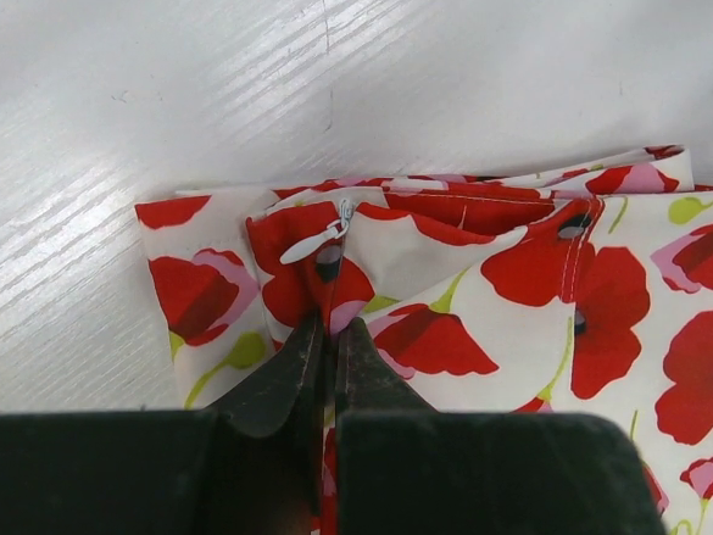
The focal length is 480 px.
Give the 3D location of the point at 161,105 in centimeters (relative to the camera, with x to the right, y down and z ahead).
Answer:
(-5.3, -4.4, 12.8)

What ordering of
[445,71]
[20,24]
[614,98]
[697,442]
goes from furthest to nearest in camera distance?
[697,442], [614,98], [445,71], [20,24]

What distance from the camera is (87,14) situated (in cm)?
11.9

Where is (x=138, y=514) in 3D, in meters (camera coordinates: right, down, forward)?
(-0.014, 0.016, 0.030)

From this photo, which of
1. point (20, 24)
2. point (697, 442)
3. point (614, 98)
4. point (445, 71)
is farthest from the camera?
point (697, 442)

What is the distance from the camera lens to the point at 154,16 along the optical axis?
0.407 feet

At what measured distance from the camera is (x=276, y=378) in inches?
3.66

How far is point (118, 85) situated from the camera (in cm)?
12.4

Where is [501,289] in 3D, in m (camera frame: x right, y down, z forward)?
(0.048, 0.007, 0.156)

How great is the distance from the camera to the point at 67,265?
127 mm

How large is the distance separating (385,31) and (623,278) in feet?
0.400

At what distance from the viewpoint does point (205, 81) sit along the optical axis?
0.430 feet

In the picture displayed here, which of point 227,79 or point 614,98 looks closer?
point 227,79

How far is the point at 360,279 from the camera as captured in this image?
13.8cm

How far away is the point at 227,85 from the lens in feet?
0.437

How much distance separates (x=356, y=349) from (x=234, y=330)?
0.143ft

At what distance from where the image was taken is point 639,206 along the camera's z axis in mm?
171

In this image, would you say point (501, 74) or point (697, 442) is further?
point (697, 442)

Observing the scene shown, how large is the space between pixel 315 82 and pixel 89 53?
60mm

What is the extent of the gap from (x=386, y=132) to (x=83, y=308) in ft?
0.339

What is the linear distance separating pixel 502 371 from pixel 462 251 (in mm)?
45

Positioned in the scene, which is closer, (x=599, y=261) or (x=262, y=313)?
(x=262, y=313)

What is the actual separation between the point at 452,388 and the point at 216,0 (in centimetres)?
13.5
